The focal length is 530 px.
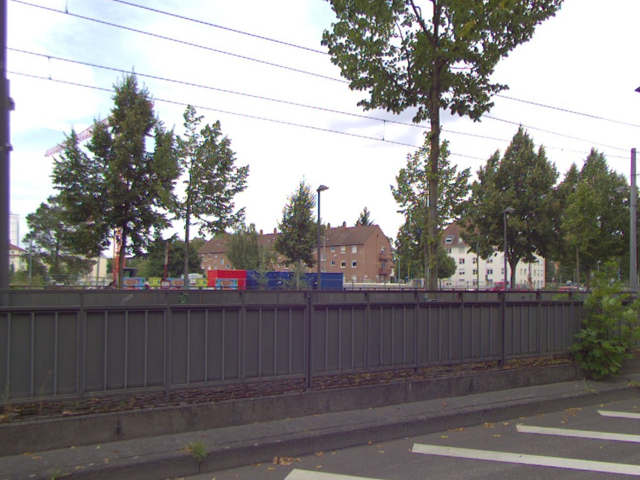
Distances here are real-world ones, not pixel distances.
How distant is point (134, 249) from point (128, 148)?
526 centimetres

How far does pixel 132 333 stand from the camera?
176 inches

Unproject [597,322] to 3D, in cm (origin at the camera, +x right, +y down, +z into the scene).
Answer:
(395, 113, 750)

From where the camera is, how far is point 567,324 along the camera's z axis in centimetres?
749

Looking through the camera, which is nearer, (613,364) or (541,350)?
(541,350)

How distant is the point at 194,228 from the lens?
16.8m

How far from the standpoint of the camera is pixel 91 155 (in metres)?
26.5

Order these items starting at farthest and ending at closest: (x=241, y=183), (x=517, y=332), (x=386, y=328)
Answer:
(x=241, y=183) → (x=517, y=332) → (x=386, y=328)

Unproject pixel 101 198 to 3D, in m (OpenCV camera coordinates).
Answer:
(-10.75, -1.94, 26.21)

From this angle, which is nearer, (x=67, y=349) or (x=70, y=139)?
(x=67, y=349)

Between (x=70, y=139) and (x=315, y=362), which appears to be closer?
(x=315, y=362)

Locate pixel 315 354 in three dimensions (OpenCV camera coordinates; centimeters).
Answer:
(-4, 112, 536)

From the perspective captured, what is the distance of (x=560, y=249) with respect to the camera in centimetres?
4363

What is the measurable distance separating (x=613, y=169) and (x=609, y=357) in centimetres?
4493

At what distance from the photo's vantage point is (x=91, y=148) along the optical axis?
2708 cm

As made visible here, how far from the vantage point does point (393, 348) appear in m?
5.93

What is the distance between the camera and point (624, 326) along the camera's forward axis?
7.30 metres

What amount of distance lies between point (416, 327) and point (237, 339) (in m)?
2.19

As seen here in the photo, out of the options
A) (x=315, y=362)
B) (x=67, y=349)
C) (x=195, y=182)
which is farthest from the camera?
(x=195, y=182)

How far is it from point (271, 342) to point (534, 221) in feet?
125

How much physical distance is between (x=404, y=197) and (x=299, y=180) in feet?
39.2

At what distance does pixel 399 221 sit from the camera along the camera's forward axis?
37.4 meters

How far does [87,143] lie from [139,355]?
25578 millimetres
